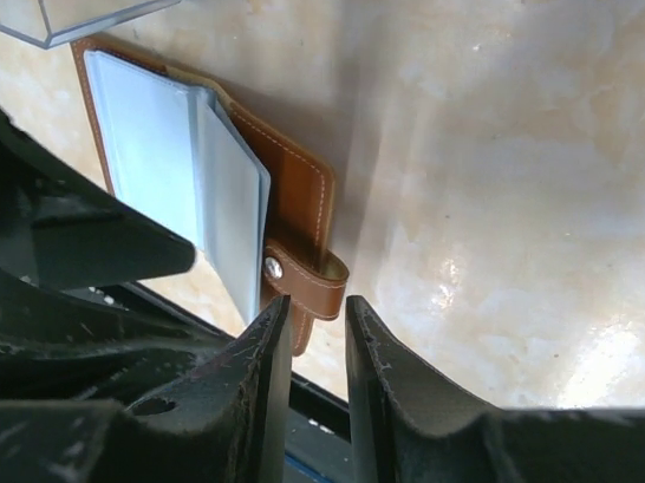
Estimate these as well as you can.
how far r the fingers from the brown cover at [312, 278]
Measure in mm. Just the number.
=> 39
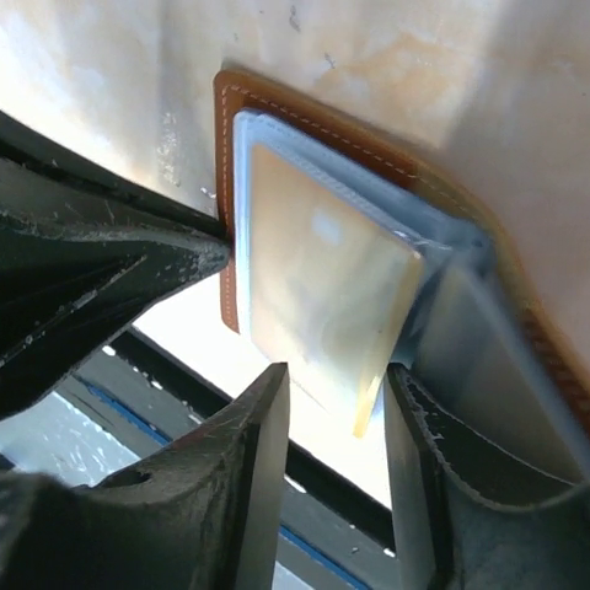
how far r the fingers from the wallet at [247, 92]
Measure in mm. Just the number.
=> 77
